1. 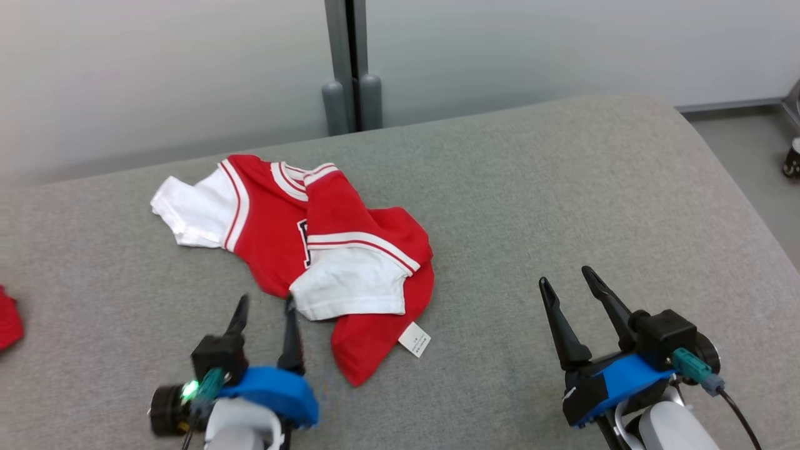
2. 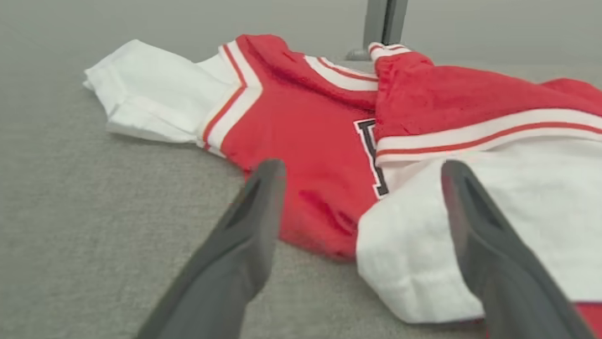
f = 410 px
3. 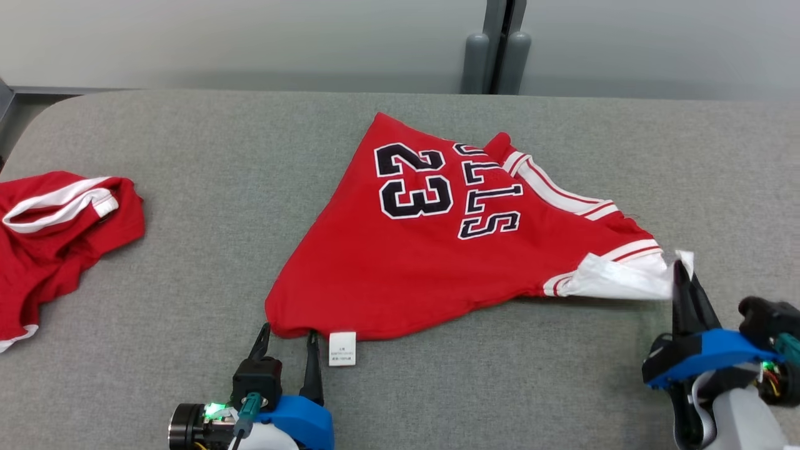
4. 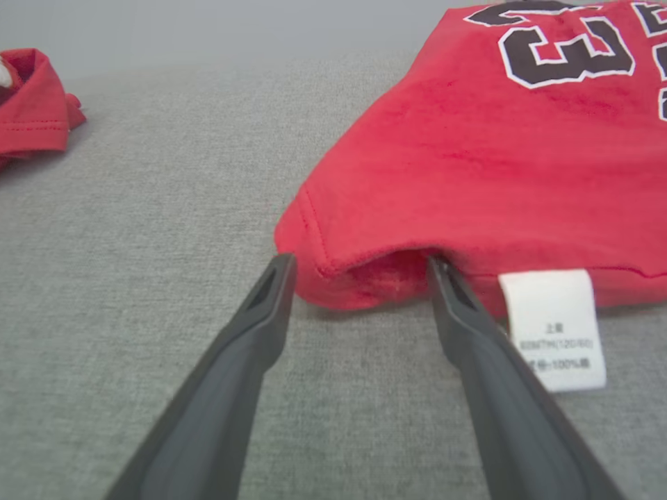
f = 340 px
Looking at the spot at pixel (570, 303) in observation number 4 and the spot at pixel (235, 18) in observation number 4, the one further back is the spot at pixel (235, 18) in observation number 4.
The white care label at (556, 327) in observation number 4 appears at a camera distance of 9.0 cm.
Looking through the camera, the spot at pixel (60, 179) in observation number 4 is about 20.6 cm away.
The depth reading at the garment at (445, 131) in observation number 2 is 20.9 cm.
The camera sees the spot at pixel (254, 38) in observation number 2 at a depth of 33.7 cm.
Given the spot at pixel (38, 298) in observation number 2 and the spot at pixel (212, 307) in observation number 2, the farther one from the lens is the spot at pixel (38, 298) in observation number 2.
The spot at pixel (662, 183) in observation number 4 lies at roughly 13.2 cm from the camera.
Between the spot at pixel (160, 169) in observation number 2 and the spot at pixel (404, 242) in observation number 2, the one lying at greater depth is the spot at pixel (160, 169) in observation number 2.
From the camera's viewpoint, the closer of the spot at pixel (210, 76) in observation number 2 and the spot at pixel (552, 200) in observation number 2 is the spot at pixel (552, 200) in observation number 2.
